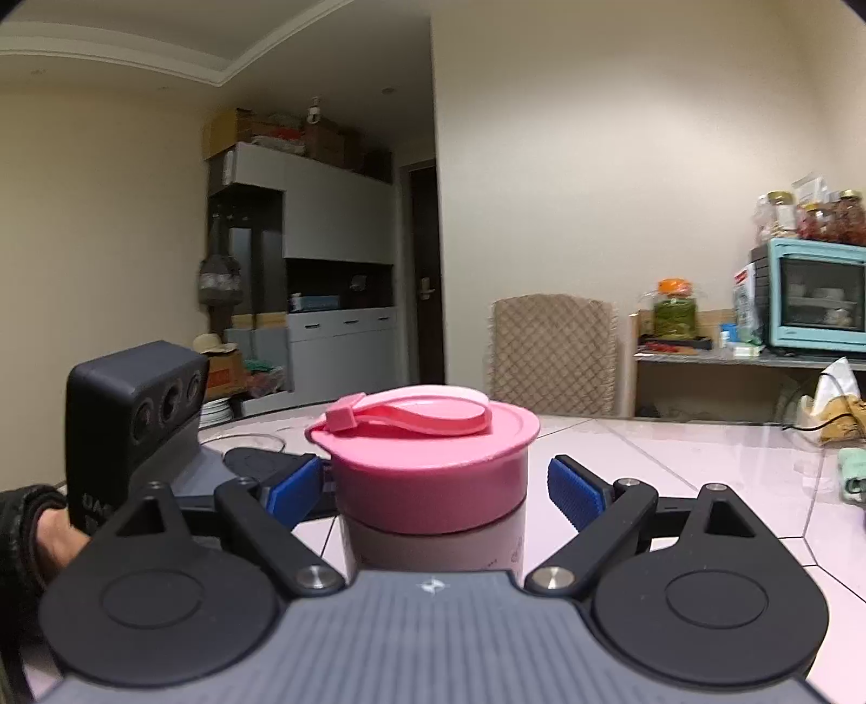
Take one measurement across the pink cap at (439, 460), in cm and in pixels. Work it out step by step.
True span: about 7.4 cm
Edge pixels: (332, 460), (526, 460)
Apparent span = 526 - 332 = 194 px
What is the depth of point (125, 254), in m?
1.660
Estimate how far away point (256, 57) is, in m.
1.544
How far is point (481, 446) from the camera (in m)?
0.146
